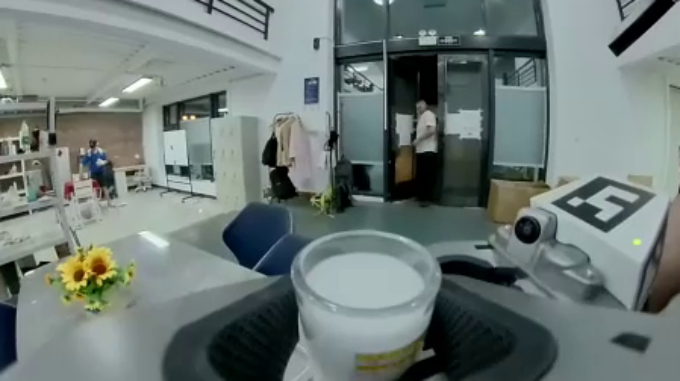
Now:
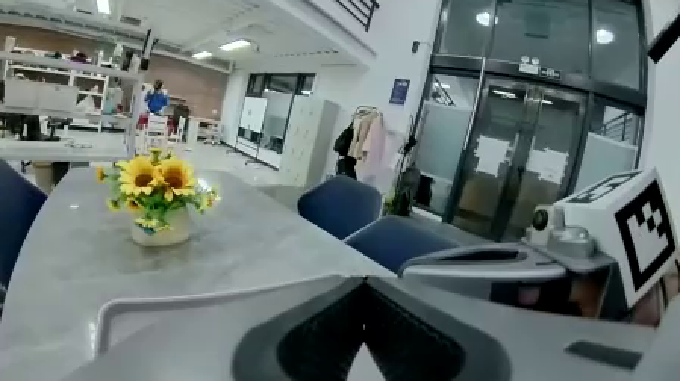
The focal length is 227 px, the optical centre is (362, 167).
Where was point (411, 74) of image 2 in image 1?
[318, 71]
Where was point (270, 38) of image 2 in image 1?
[172, 68]
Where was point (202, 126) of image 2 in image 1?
[128, 174]
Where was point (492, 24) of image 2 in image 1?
[387, 5]
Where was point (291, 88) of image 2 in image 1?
[207, 110]
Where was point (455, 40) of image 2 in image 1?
[356, 26]
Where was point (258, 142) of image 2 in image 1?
[188, 176]
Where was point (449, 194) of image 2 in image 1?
[383, 174]
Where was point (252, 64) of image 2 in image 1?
[161, 96]
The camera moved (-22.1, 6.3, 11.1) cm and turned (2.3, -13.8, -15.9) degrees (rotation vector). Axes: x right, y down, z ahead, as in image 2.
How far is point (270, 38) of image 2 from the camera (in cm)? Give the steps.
Same point in image 1: (172, 68)
Lens distortion: too large to triangulate
Estimated depth ≈ 402.1 cm
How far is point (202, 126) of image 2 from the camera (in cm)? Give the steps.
Same point in image 1: (128, 174)
Lens distortion: too large to triangulate
Estimated depth ≈ 622.2 cm
